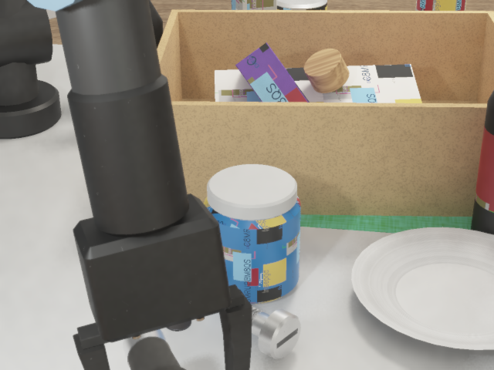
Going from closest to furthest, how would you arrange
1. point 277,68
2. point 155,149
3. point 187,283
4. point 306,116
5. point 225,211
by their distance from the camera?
point 155,149
point 187,283
point 225,211
point 306,116
point 277,68

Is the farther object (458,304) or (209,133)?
(209,133)

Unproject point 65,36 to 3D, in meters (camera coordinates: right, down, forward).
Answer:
(-0.083, -0.068, 0.402)

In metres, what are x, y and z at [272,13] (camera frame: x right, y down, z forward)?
(0.031, -0.213, 1.098)

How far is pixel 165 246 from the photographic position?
43.4cm

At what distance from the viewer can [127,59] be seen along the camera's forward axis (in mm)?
401

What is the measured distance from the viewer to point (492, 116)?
0.787 meters

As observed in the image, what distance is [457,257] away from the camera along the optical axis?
815 mm

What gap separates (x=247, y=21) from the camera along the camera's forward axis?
1104mm

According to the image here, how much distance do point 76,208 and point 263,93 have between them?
8.94 inches

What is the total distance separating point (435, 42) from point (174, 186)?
0.753 metres

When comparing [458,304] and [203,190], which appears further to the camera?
[203,190]

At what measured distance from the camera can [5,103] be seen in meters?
1.061

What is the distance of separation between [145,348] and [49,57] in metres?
0.579

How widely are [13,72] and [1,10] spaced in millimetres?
76

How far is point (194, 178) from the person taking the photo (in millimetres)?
883

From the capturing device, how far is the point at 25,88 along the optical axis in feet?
3.494
